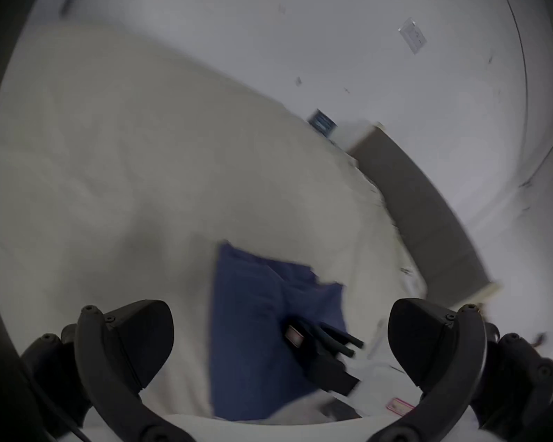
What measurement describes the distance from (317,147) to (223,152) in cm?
55.3

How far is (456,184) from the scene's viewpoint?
1.861 m

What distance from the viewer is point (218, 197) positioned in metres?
0.280

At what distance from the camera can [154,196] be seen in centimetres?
20.8

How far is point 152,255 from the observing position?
0.574 ft

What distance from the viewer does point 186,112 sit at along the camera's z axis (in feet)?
1.095

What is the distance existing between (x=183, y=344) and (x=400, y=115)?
1.629m

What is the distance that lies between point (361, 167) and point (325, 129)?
0.347 metres

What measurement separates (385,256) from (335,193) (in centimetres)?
28.3

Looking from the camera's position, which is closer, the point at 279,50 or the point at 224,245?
the point at 224,245

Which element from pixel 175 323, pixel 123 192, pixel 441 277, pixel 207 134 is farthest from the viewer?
pixel 441 277

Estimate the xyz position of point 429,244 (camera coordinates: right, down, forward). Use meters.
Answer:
(0.635, 0.113, 0.659)

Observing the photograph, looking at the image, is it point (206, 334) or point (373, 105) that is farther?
point (373, 105)

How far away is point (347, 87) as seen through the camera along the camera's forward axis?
94.7 centimetres

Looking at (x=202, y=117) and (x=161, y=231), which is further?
(x=202, y=117)

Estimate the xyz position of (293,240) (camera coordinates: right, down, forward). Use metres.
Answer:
(0.029, 0.034, 0.347)

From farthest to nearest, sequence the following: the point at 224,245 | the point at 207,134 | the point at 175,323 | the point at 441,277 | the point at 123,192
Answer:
the point at 441,277 > the point at 207,134 > the point at 224,245 > the point at 123,192 > the point at 175,323

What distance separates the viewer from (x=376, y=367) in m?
0.302

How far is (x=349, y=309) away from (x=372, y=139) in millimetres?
1109

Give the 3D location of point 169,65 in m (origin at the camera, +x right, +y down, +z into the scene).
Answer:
(-0.325, -0.452, 0.403)

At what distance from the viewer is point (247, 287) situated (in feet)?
0.759

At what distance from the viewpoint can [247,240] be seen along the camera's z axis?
27.7 centimetres

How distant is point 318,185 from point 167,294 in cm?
47.9
